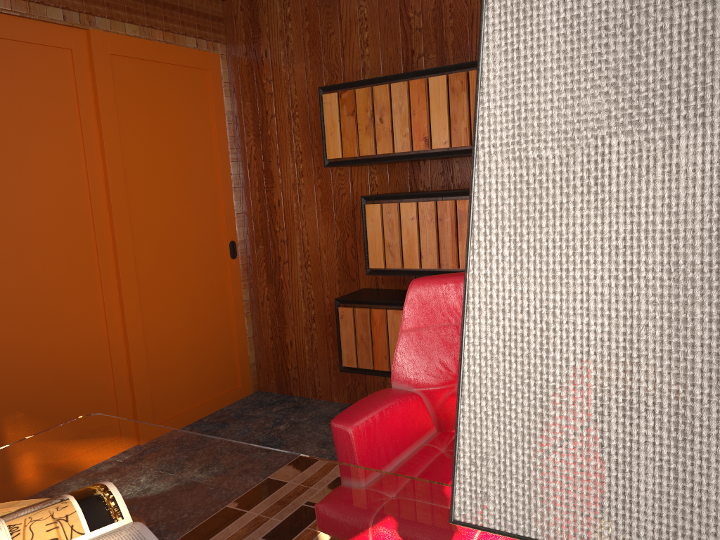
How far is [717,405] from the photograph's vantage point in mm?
256

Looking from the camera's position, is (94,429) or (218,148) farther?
(218,148)

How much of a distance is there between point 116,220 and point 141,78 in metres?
0.75

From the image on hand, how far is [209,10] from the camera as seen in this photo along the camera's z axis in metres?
3.56

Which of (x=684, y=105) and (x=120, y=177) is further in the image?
(x=120, y=177)

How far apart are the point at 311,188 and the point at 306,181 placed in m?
0.05

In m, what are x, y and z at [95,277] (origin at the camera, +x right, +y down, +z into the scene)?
(-1.28, 0.04, 3.01)

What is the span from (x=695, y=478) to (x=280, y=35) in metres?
3.56

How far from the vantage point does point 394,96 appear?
2.83 metres

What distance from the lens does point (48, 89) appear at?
2.79 m

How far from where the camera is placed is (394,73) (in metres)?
3.16

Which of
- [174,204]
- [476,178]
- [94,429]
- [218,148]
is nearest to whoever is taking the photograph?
[476,178]

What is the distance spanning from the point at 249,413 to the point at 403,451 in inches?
77.2

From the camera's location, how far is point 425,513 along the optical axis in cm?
119

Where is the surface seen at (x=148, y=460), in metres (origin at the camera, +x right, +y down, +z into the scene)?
(-0.52, 0.46, 1.52)

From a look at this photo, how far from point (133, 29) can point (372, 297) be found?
180 centimetres

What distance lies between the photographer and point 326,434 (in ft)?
10.5

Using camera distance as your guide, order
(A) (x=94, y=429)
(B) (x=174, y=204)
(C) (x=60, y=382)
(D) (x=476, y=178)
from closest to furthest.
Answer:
1. (D) (x=476, y=178)
2. (A) (x=94, y=429)
3. (C) (x=60, y=382)
4. (B) (x=174, y=204)

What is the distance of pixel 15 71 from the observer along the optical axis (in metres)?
2.66

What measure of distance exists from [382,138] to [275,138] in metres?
0.93

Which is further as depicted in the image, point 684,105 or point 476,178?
point 476,178

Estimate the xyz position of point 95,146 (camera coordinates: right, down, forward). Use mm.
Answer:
(-1265, -591, 2987)

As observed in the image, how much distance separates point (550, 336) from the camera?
0.95 ft
